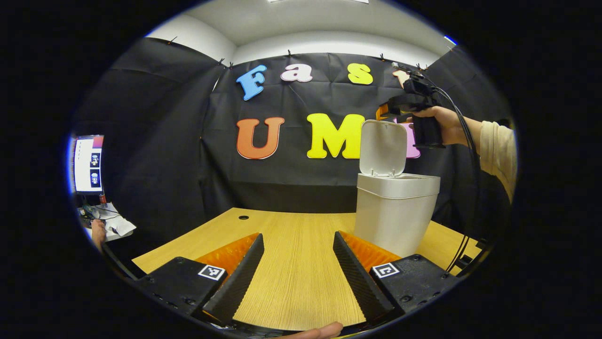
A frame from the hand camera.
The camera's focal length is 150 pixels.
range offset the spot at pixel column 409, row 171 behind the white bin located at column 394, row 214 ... 43.9 cm
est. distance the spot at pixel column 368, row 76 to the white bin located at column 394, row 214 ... 99.9 cm
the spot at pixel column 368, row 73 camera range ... 71.8 cm
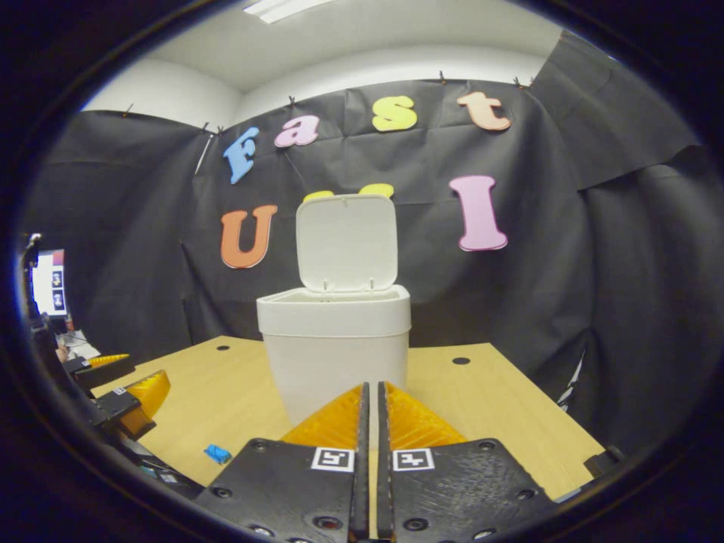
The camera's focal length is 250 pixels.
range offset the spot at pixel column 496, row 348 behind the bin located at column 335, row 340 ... 44.3 cm
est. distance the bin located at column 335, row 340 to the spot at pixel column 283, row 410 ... 33.1 cm
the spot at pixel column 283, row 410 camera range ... 42.9 cm
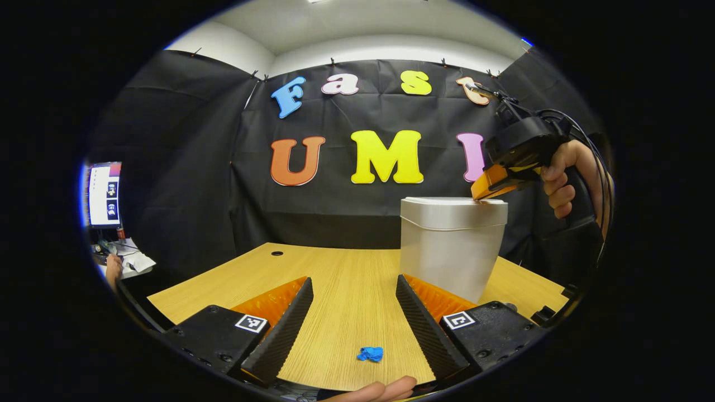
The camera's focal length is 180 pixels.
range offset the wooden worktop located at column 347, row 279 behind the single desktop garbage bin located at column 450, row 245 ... 23.4 cm
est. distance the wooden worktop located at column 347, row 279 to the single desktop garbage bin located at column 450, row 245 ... 33.6 cm
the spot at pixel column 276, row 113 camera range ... 80.2 cm
